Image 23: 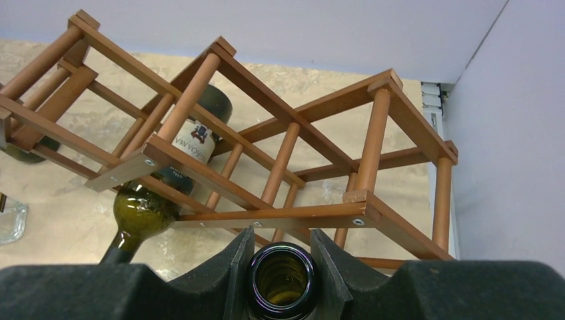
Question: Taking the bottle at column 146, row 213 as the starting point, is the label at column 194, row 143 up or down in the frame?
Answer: up

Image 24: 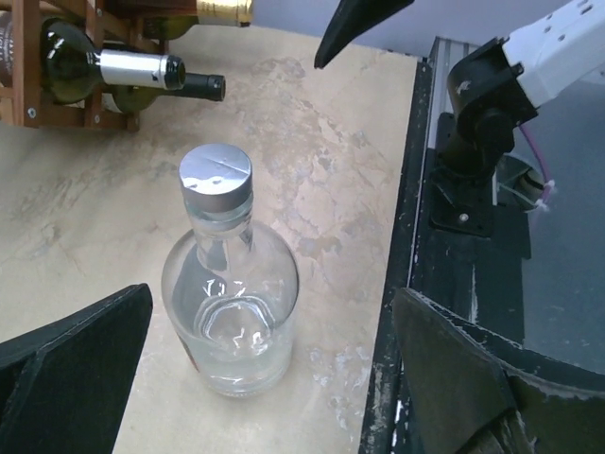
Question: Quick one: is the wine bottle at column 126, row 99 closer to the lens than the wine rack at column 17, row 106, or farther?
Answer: farther

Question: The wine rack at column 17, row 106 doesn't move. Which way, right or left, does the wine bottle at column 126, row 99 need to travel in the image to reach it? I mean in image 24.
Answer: left

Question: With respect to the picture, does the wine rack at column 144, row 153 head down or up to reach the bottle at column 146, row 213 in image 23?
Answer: down

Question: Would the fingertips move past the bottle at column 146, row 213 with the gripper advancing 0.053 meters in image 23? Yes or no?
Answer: No

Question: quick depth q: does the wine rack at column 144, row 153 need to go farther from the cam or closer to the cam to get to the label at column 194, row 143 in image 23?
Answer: farther

